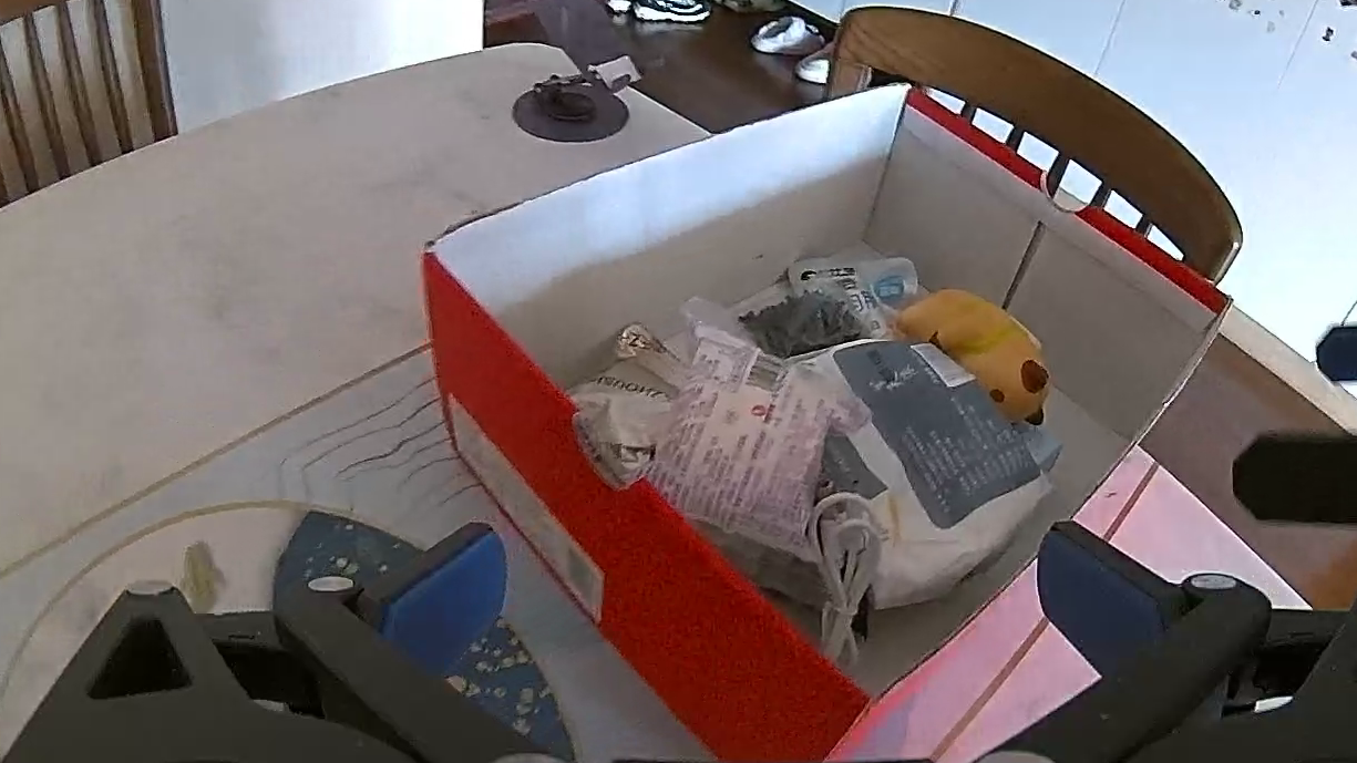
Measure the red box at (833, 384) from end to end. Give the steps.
Real span ≈ 23.7 cm
Edge pixels: (626, 166), (1015, 576)
Apparent span = sqrt((1015 - 626)^2 + (576 - 166)^2) = 565 px
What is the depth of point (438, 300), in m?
0.271
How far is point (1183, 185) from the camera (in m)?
0.650
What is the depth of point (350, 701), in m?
0.068
